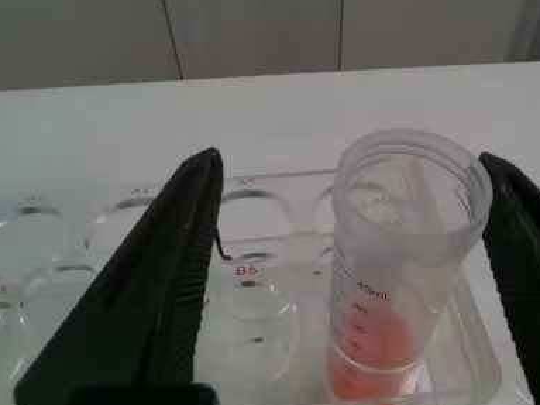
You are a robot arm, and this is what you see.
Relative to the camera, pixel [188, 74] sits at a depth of 111.4 centimetres.
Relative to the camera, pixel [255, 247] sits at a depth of 14.7 centimetres.
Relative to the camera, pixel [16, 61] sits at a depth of 95.6 centimetres.
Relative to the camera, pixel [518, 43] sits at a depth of 79.6 centimetres.
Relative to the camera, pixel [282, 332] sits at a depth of 12.8 centimetres.
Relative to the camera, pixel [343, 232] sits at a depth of 8.7 centimetres.
